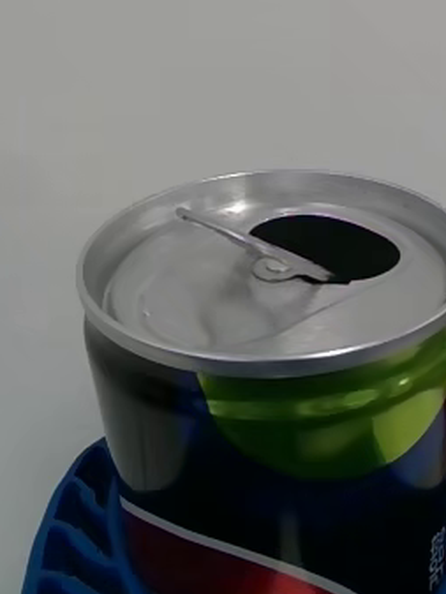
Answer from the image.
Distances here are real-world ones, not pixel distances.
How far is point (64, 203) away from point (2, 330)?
47 millimeters
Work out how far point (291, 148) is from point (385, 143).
35 millimeters
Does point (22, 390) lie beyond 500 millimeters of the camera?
No
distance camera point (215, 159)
227 millimeters
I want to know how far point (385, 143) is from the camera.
238 millimeters
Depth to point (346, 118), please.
231 millimeters
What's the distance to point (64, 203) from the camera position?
222 millimeters
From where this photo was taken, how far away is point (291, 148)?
231 millimeters
